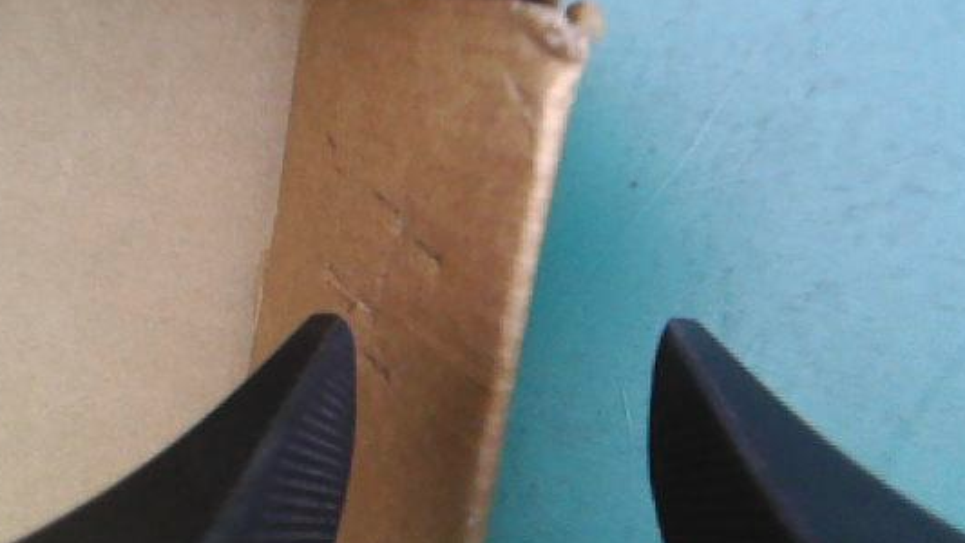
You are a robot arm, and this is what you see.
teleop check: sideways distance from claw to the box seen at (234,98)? 6.5 cm left
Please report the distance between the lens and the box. 22.0 cm
